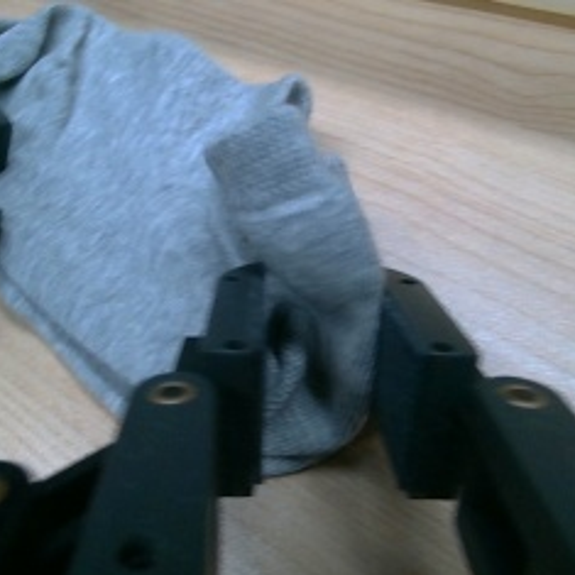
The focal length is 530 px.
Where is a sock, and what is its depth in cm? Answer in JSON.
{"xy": [118, 196], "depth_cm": 13.1}
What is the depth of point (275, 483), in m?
0.096
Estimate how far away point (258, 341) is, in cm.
7.3
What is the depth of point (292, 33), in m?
0.168
